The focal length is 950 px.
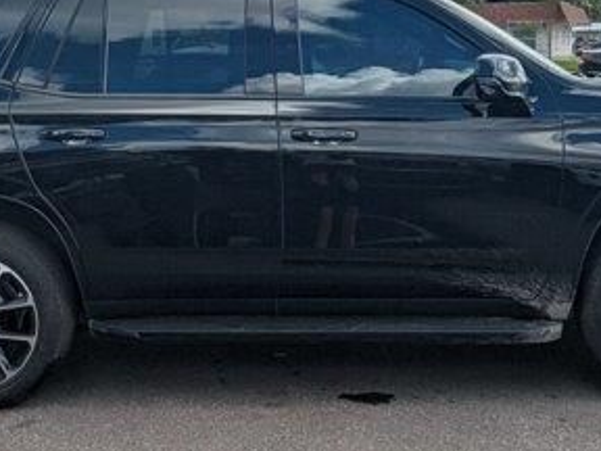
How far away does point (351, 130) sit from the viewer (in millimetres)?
4007

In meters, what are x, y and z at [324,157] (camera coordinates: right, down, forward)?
(0.10, -0.29, 4.01)

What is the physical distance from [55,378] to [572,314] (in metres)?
2.47

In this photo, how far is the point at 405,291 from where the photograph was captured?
13.6 feet

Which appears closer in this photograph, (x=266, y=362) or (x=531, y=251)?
(x=531, y=251)

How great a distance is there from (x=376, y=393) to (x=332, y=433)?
498 millimetres

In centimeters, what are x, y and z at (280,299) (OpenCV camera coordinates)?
(-9, 32, 419)

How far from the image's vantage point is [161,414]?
4.19 m

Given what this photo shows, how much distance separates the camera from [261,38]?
13.5 ft

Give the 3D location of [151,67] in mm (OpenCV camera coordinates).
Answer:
(-654, -692, 4120)

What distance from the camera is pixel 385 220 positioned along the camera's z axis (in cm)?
405

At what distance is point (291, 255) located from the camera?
4.11 metres

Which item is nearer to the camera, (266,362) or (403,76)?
(403,76)

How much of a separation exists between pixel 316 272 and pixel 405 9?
122cm

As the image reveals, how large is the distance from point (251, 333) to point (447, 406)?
93 cm

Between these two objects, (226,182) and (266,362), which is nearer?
(226,182)

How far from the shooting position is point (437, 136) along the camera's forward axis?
4.01 m

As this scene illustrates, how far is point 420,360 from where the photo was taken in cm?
484

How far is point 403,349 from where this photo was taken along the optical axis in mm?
5027

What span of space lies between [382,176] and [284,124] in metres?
0.47

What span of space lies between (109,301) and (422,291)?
1379 mm
